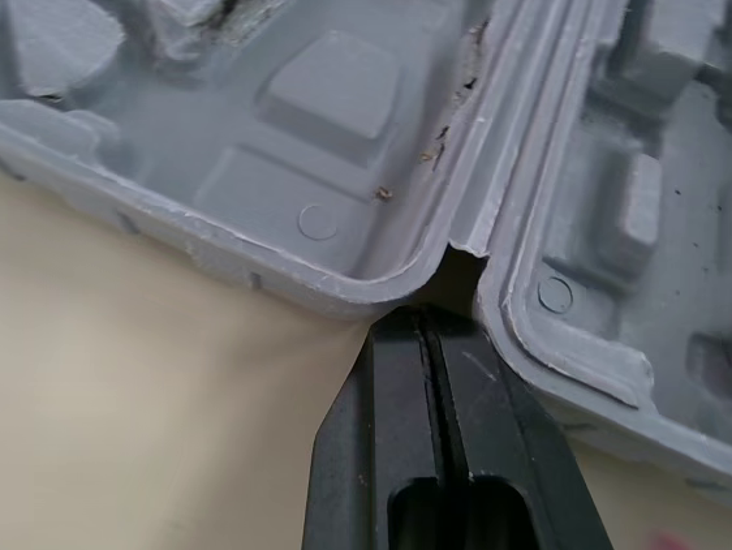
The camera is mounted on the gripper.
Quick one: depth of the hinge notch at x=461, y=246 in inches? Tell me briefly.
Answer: The distance between the lens and the hinge notch at x=461, y=246 is 3.3 inches.
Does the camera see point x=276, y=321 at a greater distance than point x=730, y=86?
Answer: no
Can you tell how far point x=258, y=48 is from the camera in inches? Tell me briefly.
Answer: Along the camera's viewing axis, point x=258, y=48 is 4.5 inches out.
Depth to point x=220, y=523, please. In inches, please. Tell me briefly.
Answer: Along the camera's viewing axis, point x=220, y=523 is 3.3 inches out.
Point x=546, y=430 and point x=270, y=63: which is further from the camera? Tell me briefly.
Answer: Comparing point x=546, y=430 with point x=270, y=63, the object at greater depth is point x=270, y=63.
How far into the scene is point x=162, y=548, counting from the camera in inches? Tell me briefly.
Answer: From the viewpoint of this photo, point x=162, y=548 is 3.2 inches away.
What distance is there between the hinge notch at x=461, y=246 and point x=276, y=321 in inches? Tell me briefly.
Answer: The 3D distance between the hinge notch at x=461, y=246 and point x=276, y=321 comes to 1.5 inches.
